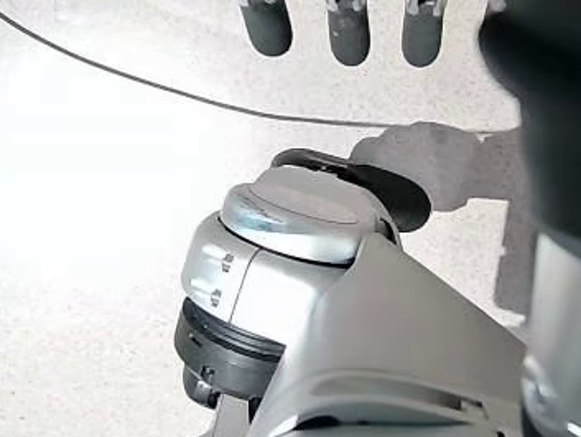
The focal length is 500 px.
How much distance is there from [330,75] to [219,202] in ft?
0.695

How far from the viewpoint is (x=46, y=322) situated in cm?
68.2

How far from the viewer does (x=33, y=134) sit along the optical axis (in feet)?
2.145

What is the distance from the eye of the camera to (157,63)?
63.1 centimetres

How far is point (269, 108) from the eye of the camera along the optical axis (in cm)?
63.3

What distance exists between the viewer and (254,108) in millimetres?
633

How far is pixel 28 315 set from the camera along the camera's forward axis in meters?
0.683

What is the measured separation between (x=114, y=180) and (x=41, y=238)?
0.359 feet

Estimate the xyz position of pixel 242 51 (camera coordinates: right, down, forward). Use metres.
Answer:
(-0.056, -0.204, 0.623)

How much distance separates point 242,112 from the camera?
0.634 m

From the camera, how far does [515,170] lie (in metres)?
0.629

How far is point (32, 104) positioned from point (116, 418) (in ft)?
1.294

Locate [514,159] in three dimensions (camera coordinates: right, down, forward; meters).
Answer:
(0.296, -0.080, 0.627)

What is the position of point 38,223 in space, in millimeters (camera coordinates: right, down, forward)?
(-295, 3, 667)

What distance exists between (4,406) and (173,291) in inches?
9.78

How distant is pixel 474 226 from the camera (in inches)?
25.52

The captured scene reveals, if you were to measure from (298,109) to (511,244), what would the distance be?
0.336m

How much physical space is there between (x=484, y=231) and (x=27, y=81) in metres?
0.590
